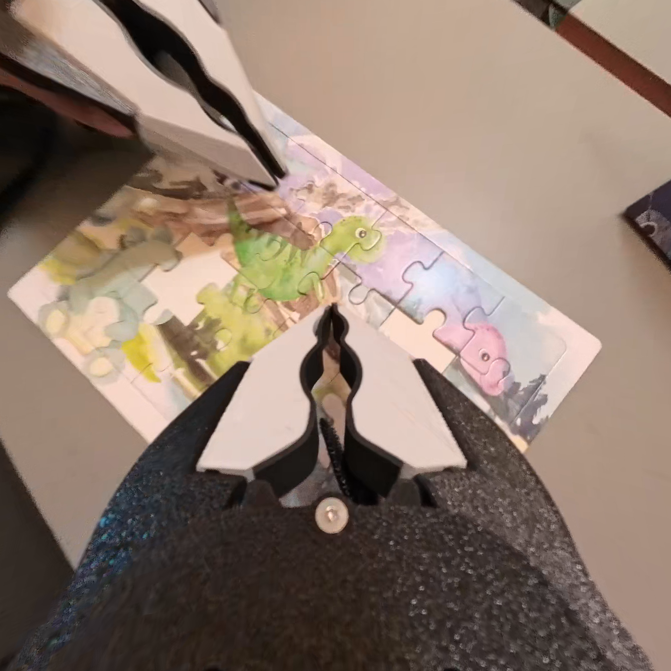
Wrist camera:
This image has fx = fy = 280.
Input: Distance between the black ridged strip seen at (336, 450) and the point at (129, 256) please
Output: 18.3cm
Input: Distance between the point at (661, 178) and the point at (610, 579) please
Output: 23.8cm
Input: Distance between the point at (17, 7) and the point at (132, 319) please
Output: 13.3cm
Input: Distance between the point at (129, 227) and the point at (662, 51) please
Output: 38.9cm
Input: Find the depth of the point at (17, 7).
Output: 9.7cm
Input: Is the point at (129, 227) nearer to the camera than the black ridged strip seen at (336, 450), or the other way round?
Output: the black ridged strip seen at (336, 450)
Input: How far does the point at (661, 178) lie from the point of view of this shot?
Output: 18.1cm
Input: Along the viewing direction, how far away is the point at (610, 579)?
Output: 14.4cm
